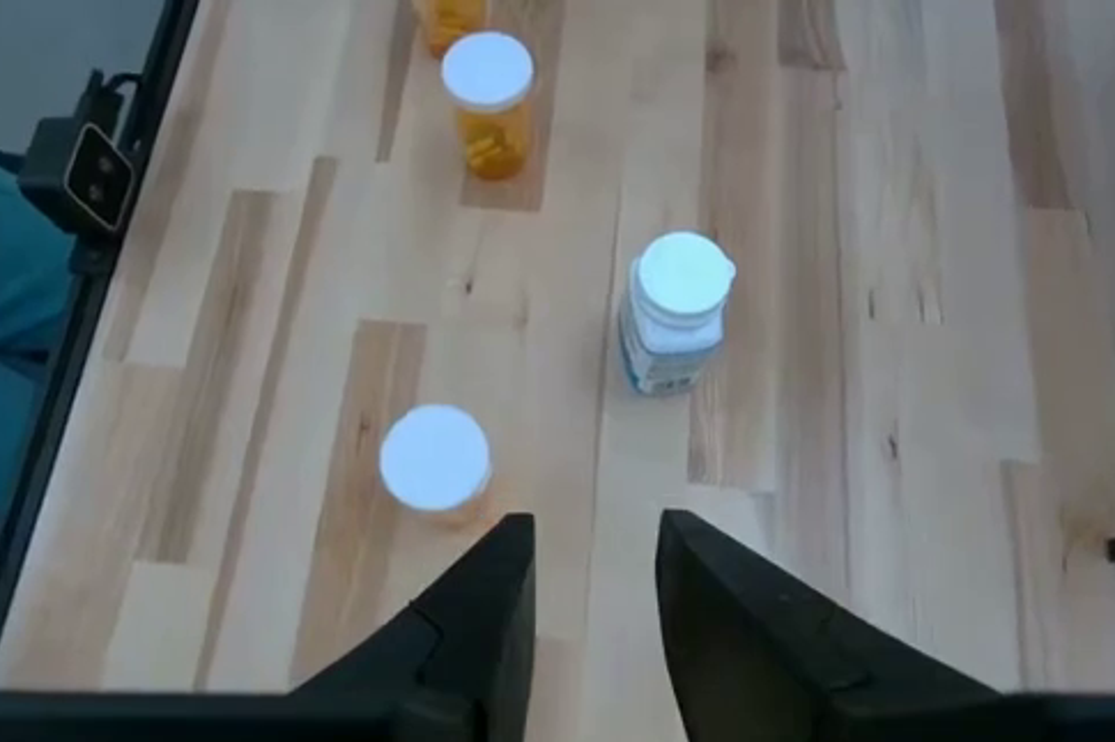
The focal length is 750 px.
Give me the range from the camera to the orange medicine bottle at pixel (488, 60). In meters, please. About 0.373m
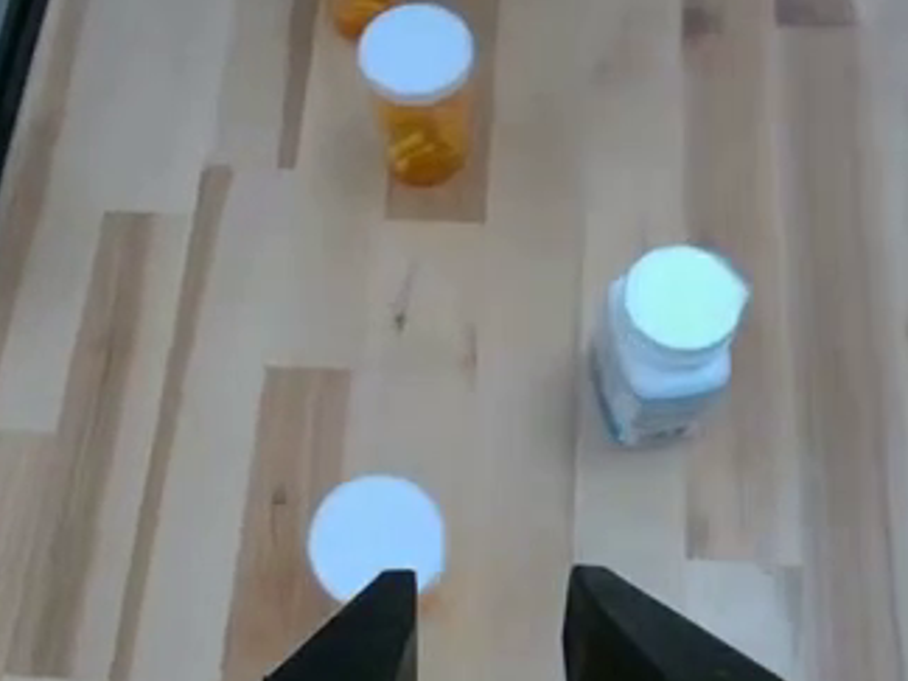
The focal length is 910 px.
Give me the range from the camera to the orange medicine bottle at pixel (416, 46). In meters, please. About 0.364m
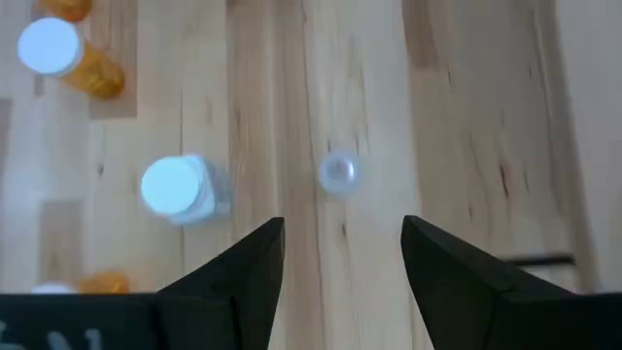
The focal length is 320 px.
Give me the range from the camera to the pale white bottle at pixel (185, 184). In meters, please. About 0.211m
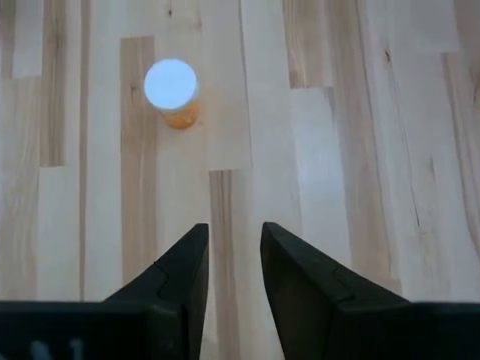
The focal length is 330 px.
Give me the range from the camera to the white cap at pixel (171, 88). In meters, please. About 0.272m
